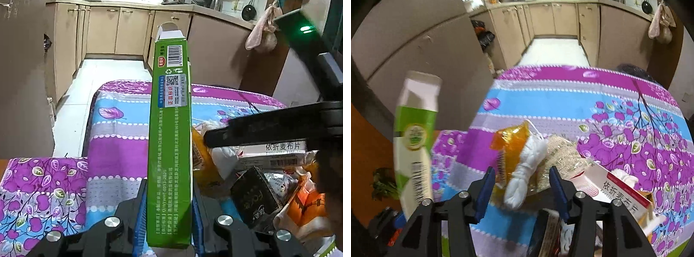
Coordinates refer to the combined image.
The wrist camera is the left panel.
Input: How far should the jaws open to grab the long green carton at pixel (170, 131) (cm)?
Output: 2.5 cm
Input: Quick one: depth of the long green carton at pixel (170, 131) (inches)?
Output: 4.4 in
